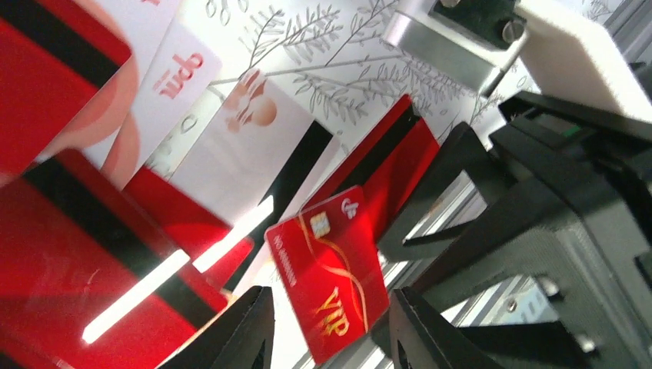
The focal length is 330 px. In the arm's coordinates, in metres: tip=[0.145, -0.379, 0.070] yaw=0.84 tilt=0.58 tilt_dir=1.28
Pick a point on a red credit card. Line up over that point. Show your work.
Red credit card: pixel (322, 246)
Going straight down, the gripper lands at: (262, 238)
Gap right in the image ≈ 0.029 m
Gap up in the image ≈ -0.010 m
Image right, in the arm's axes = (cos(yaw), sin(yaw)) = (cos(0.84), sin(0.84)) = (0.667, 0.745)
Image up, in the arm's axes = (-sin(yaw), cos(yaw)) = (-0.745, 0.667)
Move = gap right × image right + gap up × image up = 0.029 × (0.667, 0.745) + (-0.010) × (-0.745, 0.667) = (0.027, 0.015) m
Goal = tip + move = (0.145, -0.379) + (0.027, 0.015) = (0.172, -0.364) m
Distance to move = √(0.027² + 0.015²) = 0.031 m
Lined up already (within 0.02 m)? 0.031 ≥ 0.02, so no
